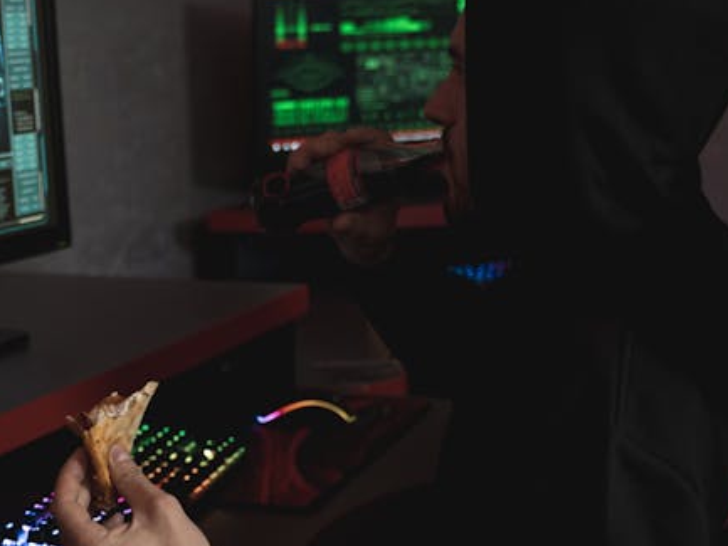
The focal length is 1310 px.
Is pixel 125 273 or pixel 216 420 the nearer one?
pixel 216 420

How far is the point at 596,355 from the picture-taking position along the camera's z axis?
868 millimetres

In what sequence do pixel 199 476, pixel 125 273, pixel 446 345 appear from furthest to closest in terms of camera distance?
pixel 125 273 → pixel 446 345 → pixel 199 476

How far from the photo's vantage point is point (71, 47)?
2.25m

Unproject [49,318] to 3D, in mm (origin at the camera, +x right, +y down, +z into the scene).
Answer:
(-370, 53, 1527)

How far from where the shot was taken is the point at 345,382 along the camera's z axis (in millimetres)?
1991

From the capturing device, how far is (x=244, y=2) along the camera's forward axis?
2917 mm

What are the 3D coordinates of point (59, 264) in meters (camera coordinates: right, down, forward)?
(-0.53, -0.01, 2.27)

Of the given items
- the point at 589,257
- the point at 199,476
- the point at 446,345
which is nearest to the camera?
the point at 589,257

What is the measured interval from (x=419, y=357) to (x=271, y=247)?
1.32 meters

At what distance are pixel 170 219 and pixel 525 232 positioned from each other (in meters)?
1.76

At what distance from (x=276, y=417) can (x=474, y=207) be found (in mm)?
530

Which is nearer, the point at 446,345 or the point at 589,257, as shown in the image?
the point at 589,257

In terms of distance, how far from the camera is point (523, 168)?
959 mm

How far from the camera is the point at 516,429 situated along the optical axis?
882 millimetres

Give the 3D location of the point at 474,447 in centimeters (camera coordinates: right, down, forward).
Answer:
(8, 13, 95)

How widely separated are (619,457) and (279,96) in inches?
80.7

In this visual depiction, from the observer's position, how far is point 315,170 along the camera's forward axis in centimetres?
152

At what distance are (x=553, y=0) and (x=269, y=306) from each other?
0.79m

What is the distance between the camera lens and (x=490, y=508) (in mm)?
904

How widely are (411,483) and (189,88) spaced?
152 centimetres

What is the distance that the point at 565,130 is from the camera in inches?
35.7

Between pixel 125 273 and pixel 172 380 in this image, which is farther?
pixel 125 273
